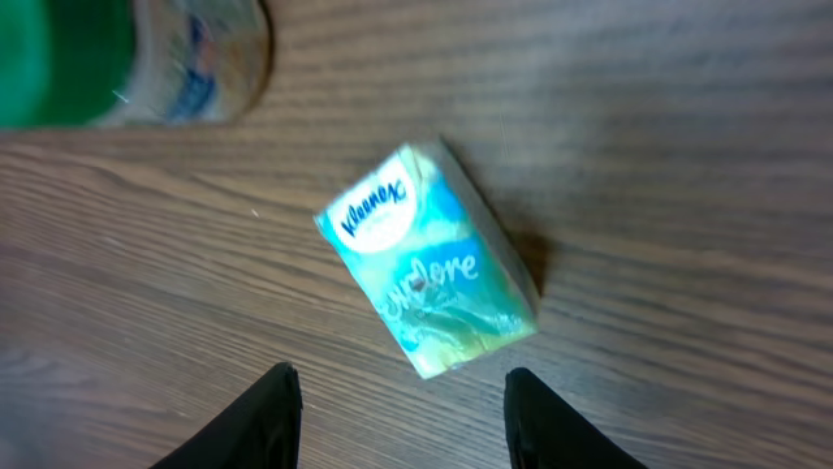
Input: how should u move the fingers to reach the green-lidded jar at pixel x=113, y=63 (side, height, depth)
Give it in inches. Answer in JSON. Count left and down and forward as positive.
Output: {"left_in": 3.3, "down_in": -2.6, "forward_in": 2.1}
Input: Lateral shift needed to align the end effector with the green lid at pixel x=68, y=41? Give it in inches. Answer in JSON. Count left as positive.
Output: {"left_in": 3.4}
Input: how much the gripper must go left-right, up-down and front-back for touching the teal packet at pixel x=409, y=226? Give it in inches. Answer in JSON. Use signs: + is left and down and forward.
Output: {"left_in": 0.1, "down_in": -0.6, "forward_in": 2.2}
Input: If the hand keeps moving straight where it points, how far until the fingertips are level with the green lid at pixel x=68, y=41? Give it in inches. Answer in JSON.
Output: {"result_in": 1.7}
